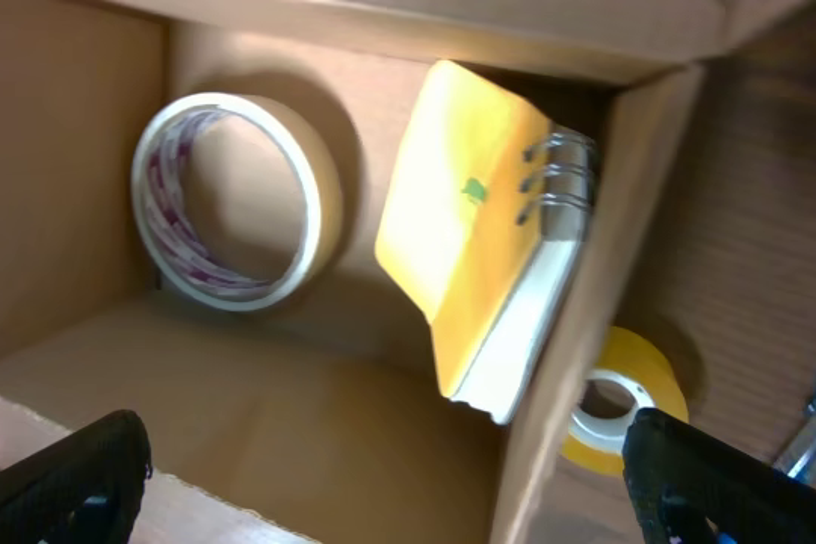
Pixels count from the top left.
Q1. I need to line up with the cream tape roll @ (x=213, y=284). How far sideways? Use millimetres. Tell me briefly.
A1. Best guess: 76 mm to the left.

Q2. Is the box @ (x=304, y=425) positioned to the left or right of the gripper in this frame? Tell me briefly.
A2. Left, judging by the image.

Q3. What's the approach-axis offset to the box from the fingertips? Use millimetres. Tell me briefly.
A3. Roughly 70 mm ahead of the tips.

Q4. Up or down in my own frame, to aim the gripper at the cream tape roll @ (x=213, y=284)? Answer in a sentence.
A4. Move the gripper down.

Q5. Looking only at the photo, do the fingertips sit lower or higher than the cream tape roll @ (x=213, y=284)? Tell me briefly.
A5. In the photo, the fingertips appear lower than the cream tape roll @ (x=213, y=284).

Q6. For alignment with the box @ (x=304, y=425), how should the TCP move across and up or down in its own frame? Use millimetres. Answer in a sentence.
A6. It's 29 mm to the left and 57 mm down.

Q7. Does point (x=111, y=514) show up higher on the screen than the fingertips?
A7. No.

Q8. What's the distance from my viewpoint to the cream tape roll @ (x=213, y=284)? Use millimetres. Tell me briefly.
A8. 220 mm.

